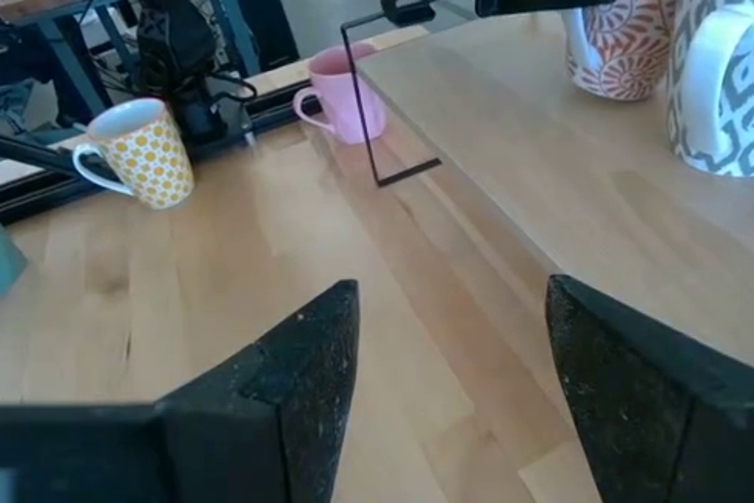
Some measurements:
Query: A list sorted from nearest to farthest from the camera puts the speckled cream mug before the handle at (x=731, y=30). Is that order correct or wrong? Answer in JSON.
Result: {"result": "wrong"}
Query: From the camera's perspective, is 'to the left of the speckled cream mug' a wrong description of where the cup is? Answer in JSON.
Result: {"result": "yes"}
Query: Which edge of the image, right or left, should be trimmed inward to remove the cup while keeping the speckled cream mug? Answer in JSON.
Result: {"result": "right"}
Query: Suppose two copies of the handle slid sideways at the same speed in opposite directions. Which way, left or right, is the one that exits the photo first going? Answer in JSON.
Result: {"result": "right"}
